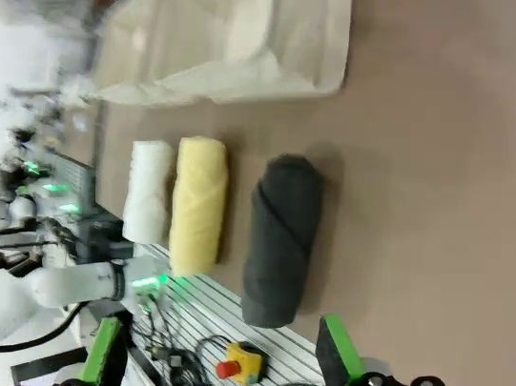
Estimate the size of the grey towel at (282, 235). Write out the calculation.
True size ≈ 21.0 cm
Edges: (273, 328), (291, 155)
Size in the image = √((291 − 273)² + (328 − 155)²) = 174 px
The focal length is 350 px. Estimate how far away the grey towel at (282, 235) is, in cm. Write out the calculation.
Distance = focal length × true size ÷ size in the image = 350 × 21.0 ÷ 174 = 42.2 cm
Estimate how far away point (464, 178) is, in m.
0.28
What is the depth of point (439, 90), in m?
0.28
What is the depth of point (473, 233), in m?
0.27
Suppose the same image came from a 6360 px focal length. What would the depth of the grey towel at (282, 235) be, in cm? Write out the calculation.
Distance = focal length × true size ÷ size in the image = 6360 × 21.0 ÷ 174 = 767.6 cm
